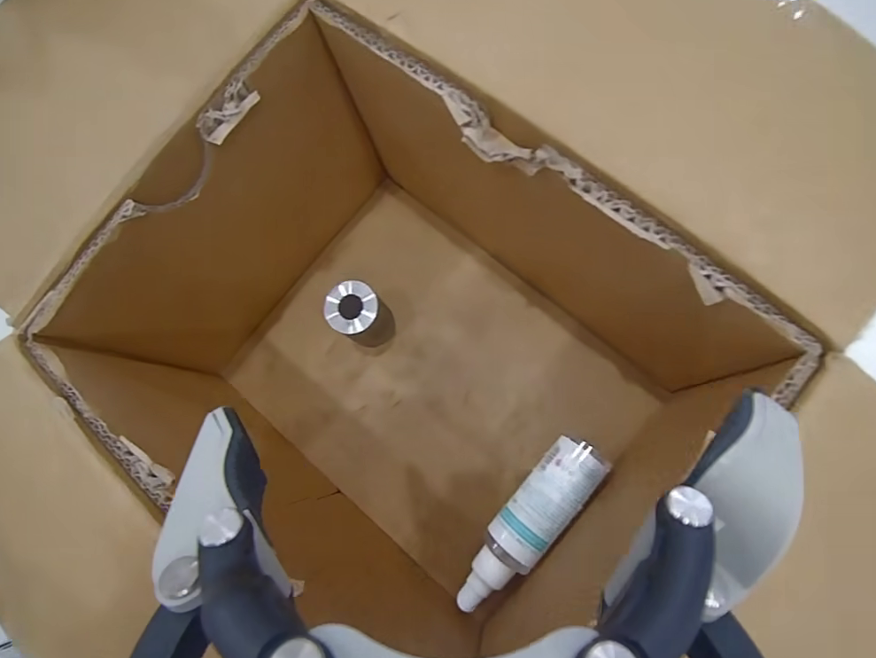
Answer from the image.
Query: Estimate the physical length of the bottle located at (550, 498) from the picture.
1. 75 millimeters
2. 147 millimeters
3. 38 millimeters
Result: 2.
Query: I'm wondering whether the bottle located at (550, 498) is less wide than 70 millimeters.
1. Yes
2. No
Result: 1.
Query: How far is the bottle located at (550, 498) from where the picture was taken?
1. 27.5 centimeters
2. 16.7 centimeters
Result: 1.
